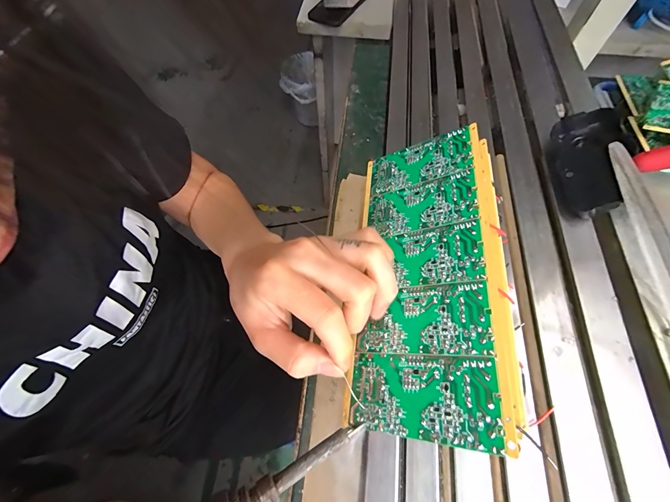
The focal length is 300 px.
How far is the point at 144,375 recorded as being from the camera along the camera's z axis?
0.366 meters

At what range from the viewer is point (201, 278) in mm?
429

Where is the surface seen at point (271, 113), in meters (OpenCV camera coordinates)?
(-0.366, -0.796, 1.703)

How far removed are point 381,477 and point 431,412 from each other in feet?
0.351

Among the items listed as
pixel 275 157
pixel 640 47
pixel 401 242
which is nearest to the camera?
pixel 401 242

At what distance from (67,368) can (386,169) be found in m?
0.335

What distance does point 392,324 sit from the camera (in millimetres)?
195

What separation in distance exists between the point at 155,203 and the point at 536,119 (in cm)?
44.5

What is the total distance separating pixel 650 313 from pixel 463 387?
0.184m

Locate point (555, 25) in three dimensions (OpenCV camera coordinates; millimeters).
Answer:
(299, -307, 401)

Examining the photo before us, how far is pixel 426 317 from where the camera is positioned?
0.184 meters

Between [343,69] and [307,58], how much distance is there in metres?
0.707

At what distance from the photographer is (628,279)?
0.778ft

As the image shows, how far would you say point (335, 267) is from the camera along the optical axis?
0.174m

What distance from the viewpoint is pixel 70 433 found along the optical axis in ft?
1.020

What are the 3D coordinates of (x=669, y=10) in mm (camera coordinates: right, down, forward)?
(646, -465, 569)

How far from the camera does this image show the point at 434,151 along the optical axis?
24.0 centimetres

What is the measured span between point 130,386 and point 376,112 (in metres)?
0.518

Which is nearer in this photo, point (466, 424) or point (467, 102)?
point (466, 424)

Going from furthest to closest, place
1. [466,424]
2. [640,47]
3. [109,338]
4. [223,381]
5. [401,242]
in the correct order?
[640,47], [223,381], [109,338], [401,242], [466,424]

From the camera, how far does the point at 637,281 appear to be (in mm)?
233

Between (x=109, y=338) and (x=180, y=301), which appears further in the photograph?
(x=180, y=301)
